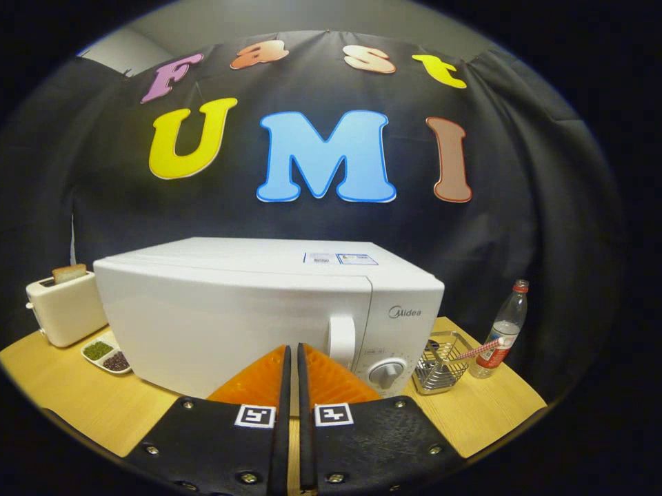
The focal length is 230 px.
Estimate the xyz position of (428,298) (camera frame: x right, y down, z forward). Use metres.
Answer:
(0.085, 0.048, 0.177)

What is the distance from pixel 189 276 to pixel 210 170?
1.623 ft

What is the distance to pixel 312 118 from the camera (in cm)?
50.8

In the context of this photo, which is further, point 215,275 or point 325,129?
point 325,129

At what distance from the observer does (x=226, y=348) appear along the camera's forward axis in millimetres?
174

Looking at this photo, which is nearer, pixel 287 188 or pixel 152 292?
pixel 152 292

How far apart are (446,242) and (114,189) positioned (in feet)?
3.54

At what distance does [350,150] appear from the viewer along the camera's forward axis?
51.6 cm

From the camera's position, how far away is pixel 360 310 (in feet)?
0.56

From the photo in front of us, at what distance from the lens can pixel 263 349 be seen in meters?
0.17

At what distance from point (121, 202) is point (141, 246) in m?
0.20

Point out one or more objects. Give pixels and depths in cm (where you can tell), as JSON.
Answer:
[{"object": "wooden table", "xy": [63, 393]}, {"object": "clear bottle", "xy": [503, 331]}, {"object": "white toaster", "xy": [64, 308]}, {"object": "white microwave", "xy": [263, 303], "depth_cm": 16.5}, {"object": "round knob", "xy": [386, 372], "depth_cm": 18.5}, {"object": "wire basket", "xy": [440, 362]}]

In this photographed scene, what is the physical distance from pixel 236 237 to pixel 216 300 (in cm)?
42.0

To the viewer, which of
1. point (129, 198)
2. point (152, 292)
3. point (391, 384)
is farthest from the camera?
point (129, 198)

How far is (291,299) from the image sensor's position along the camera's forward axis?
6.51 inches

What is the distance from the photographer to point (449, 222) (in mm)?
560

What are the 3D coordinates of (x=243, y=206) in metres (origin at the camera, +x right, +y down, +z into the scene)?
(-0.219, -0.125, 0.536)

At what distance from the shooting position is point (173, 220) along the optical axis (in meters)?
0.53
